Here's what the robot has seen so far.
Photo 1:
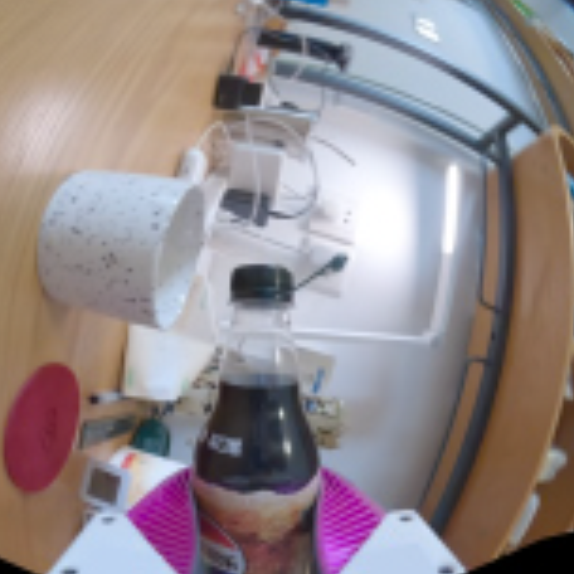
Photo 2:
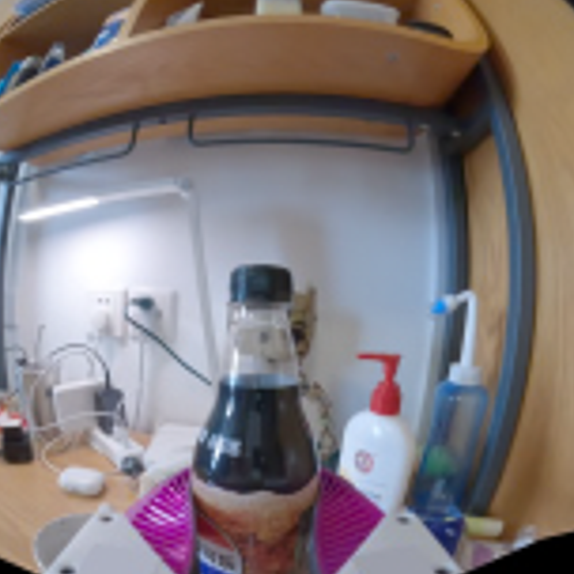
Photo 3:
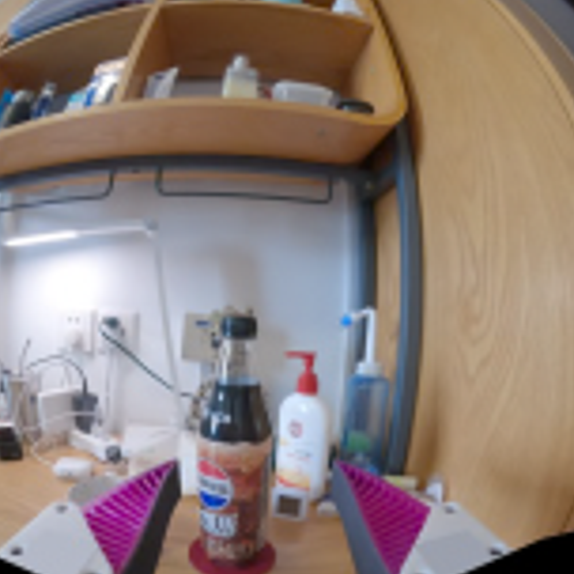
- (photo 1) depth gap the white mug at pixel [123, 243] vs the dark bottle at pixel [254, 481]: 4 cm
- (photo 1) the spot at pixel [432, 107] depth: 61 cm
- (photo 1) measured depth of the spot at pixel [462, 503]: 40 cm
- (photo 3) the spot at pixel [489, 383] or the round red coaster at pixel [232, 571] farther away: The spot at pixel [489, 383]
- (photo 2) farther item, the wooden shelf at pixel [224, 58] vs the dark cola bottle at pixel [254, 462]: The wooden shelf
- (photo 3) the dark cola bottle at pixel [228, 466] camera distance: 22 cm
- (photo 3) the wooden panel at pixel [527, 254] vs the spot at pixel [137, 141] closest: The wooden panel at pixel [527, 254]
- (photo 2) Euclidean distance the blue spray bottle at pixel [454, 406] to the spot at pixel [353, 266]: 27 cm
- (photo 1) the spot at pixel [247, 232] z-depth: 55 cm
